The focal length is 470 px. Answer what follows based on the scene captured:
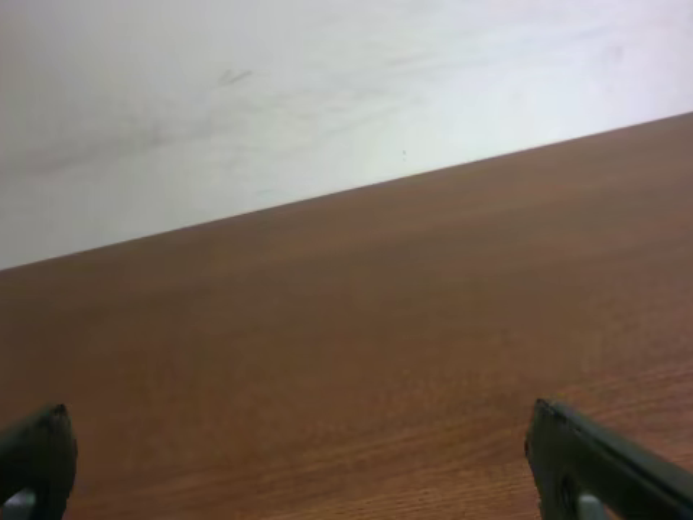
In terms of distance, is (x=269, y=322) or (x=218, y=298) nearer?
(x=269, y=322)

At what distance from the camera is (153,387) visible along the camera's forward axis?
1.201 ft

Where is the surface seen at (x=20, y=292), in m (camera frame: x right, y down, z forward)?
(-0.410, 0.041, 0.553)

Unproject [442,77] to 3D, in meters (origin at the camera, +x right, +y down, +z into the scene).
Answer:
(0.114, -0.220, 0.576)

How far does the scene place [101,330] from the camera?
451 millimetres

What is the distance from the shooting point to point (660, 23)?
0.581 metres

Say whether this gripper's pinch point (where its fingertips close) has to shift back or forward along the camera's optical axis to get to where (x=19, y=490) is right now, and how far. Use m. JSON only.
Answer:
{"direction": "back", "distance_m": 0.022}

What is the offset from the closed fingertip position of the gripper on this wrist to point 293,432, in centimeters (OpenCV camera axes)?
(-2.6, 8.0, 21.3)

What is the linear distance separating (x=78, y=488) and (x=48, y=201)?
429 millimetres

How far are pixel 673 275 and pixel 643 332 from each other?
0.076 m

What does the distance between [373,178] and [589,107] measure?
28.6cm

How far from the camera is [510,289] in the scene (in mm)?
397

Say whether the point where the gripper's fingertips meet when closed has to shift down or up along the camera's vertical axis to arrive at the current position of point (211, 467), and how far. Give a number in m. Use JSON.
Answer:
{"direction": "down", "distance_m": 0.100}

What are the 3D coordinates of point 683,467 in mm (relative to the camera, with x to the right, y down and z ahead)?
(170, 105, 252)

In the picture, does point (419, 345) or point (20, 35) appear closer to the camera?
point (419, 345)

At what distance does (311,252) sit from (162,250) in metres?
0.210

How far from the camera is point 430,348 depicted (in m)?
0.354

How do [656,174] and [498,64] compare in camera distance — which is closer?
[656,174]

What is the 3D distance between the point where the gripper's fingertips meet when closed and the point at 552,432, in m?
0.048

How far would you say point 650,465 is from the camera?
2.75 inches

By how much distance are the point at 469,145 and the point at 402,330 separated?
34.2cm

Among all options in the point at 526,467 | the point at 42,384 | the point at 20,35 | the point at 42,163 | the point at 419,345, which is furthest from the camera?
the point at 42,163

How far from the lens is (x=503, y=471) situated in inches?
10.38

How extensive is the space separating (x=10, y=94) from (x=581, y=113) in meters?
0.702

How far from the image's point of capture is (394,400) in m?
0.317

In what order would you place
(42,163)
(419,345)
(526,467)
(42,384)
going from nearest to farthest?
(526,467) < (419,345) < (42,384) < (42,163)

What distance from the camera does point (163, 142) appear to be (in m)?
0.569
